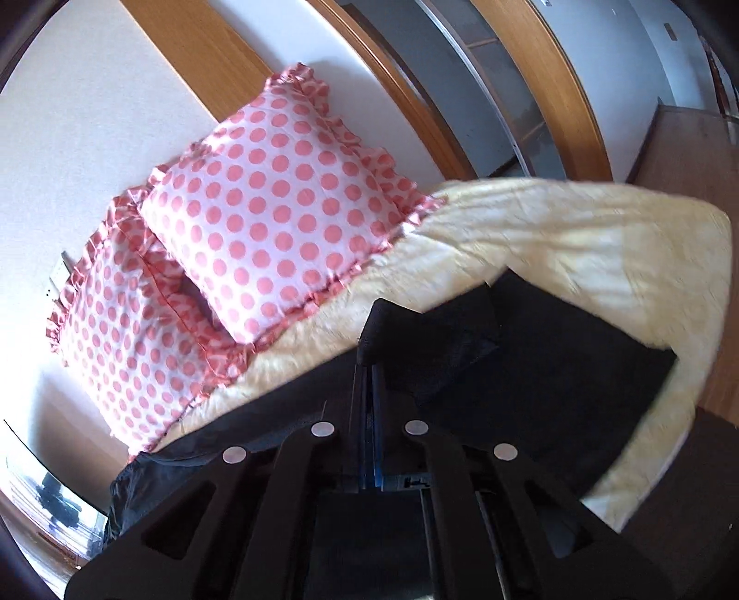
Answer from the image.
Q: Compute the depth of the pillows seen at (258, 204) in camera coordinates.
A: 0.392 m
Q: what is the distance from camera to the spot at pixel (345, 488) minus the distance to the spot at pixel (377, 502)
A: -0.081 m
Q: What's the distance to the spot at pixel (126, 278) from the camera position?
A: 0.407 m
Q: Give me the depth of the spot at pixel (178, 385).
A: 0.438 m
